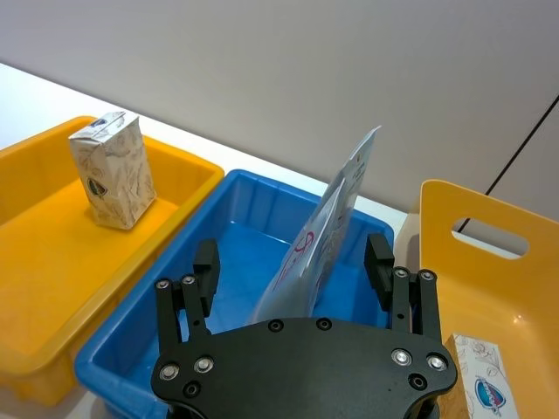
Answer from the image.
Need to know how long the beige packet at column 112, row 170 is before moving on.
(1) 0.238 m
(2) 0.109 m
(2) 0.109 m
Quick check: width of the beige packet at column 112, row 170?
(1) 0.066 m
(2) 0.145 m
(1) 0.066 m
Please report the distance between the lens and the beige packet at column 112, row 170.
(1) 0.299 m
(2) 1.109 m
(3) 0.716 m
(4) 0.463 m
(1) 0.299 m
